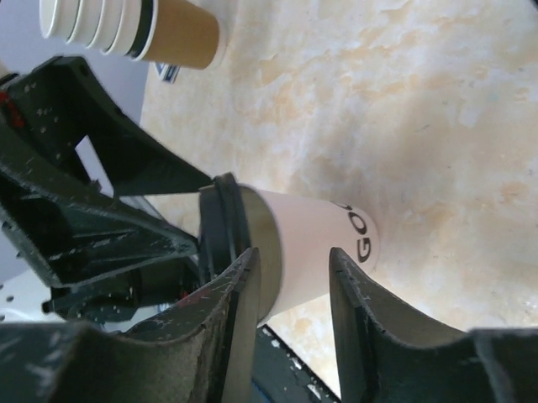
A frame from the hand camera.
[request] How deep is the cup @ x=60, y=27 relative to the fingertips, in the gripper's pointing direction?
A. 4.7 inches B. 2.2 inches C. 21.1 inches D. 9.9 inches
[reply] D. 9.9 inches
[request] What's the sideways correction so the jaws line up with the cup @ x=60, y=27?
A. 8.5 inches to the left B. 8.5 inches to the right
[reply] A. 8.5 inches to the left
